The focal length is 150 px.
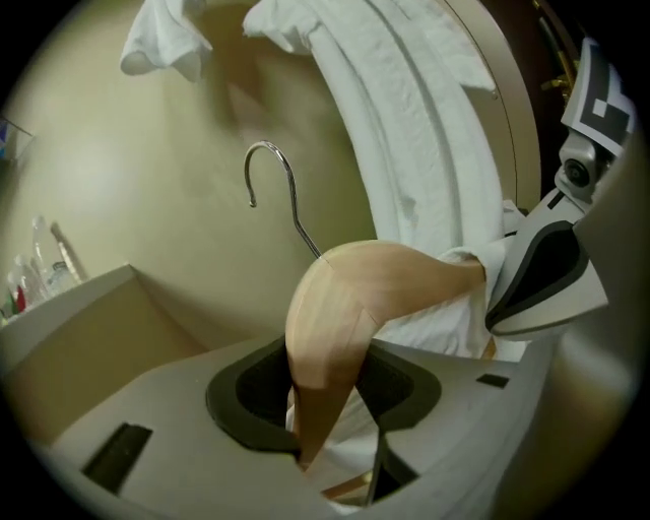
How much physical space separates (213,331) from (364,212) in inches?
19.90

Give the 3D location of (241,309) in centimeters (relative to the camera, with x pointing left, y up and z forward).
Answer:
(17.9, -11.2, 30.2)

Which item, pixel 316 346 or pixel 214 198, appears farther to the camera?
pixel 214 198

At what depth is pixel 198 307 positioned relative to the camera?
251 millimetres

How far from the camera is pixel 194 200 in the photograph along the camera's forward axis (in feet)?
0.740

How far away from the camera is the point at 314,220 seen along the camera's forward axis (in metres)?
0.369

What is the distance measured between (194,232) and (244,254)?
106 millimetres

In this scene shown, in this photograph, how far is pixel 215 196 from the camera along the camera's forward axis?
24.6 centimetres

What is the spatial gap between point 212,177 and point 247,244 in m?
0.150

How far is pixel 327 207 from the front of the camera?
38.3 centimetres

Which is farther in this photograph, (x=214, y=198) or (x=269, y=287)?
(x=269, y=287)

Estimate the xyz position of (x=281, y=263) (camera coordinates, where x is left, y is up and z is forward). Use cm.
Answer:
(9.4, -1.2, 34.2)

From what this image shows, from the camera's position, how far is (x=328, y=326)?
6.7 centimetres

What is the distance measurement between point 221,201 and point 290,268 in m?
0.206

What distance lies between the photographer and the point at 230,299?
0.941ft

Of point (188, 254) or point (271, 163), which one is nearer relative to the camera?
point (188, 254)

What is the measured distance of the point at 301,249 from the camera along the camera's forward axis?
36.2cm

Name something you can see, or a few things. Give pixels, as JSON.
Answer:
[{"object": "pale wooden coat hanger", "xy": [349, 300]}]
